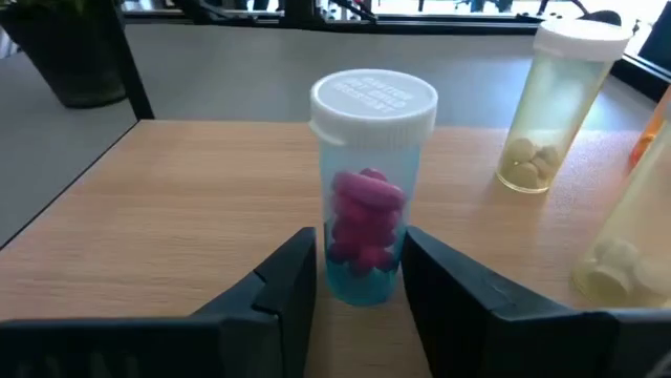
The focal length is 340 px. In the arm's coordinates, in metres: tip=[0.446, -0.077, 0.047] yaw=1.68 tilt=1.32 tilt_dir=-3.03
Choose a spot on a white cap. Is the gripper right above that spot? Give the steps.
White cap: pixel (373, 105)
Where the gripper would land: (363, 247)
Error right in the picture ≈ -0.002 m
Error up in the picture ≈ -0.011 m (measured in the arm's xy plane; from this camera angle, the point appears above the landing spot)
Picture right, in the arm's axes = (cos(yaw), sin(yaw)) = (cos(1.68), sin(1.68)) = (-0.109, 0.994)
Picture up, in the arm's axes = (-sin(yaw), cos(yaw)) = (-0.994, -0.109)
Move = error right × picture right + error up × picture up = -0.002 × (-0.109, 0.994) + (-0.011) × (-0.994, -0.109) = (0.011, -0.001) m
New position = tip + move = (0.446, -0.077) + (0.011, -0.001) = (0.457, -0.078) m
Length of the move = √(0.011² + (-0.001)²) = 0.011 m
Lined up (within 0.02 m)? 0.011 < 0.02, so yes
